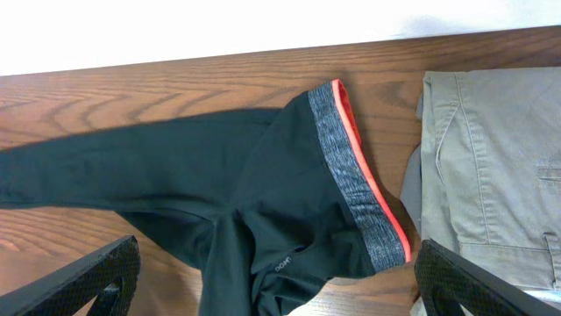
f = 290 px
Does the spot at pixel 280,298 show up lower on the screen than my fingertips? yes
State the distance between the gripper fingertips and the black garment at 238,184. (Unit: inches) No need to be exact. 13 in
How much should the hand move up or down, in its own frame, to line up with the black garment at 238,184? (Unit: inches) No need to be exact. 6 in down
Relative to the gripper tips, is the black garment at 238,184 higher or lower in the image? higher
